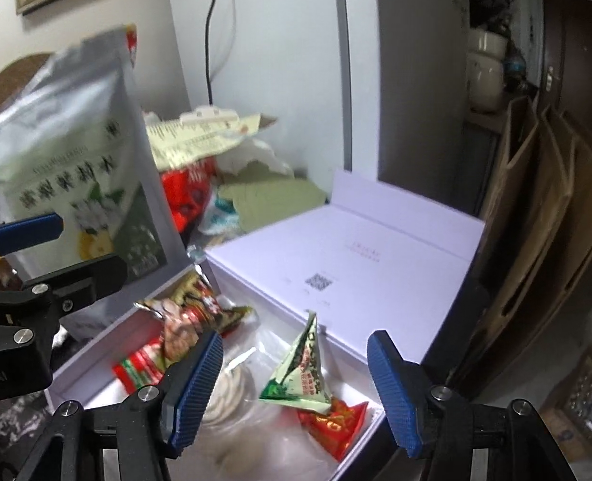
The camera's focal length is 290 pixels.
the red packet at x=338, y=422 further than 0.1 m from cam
Yes.
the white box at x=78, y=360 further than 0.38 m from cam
No.
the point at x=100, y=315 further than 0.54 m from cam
No.
